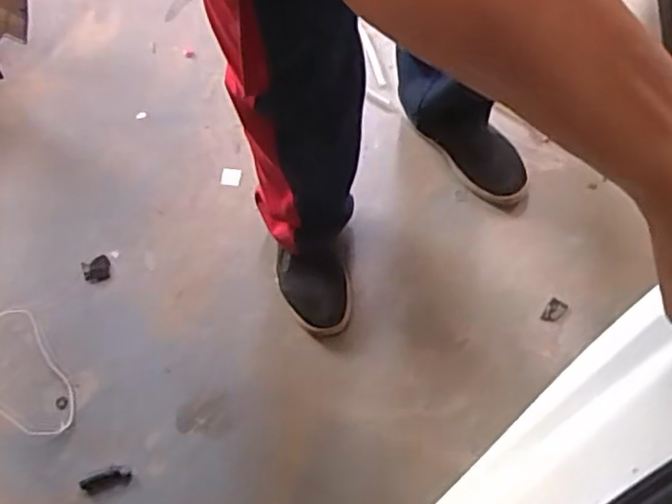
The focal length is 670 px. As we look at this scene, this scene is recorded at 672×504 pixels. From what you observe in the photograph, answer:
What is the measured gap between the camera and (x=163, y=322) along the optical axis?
3.343ft

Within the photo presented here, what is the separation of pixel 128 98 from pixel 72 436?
1.954ft

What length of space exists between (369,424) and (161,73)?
0.739m

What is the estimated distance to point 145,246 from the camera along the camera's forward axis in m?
1.063

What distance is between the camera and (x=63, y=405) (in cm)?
97.5

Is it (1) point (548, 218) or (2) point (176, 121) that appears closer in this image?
(1) point (548, 218)

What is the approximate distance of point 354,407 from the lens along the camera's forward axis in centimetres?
96.7

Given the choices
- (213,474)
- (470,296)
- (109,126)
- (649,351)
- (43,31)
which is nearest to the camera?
(649,351)

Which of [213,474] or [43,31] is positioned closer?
[213,474]

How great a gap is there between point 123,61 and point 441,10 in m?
1.071

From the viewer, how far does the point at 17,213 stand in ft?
3.576

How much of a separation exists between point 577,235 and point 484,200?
157 millimetres

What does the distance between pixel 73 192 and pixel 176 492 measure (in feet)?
1.692

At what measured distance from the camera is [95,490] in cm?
91.3

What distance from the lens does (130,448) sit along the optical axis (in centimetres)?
94.1

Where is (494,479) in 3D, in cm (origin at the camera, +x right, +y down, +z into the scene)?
(11.9, 17.0, 49.7)

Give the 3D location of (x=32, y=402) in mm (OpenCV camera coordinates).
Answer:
(-486, 241, 1068)

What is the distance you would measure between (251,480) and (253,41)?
610 millimetres

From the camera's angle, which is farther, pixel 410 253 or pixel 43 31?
pixel 43 31

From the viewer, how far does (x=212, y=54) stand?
126.9 cm

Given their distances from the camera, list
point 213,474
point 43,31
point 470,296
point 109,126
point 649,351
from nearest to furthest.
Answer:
point 649,351
point 213,474
point 470,296
point 109,126
point 43,31

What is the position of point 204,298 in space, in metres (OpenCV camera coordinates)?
(-0.205, 0.072, 1.038)

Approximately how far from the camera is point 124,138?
1163 millimetres
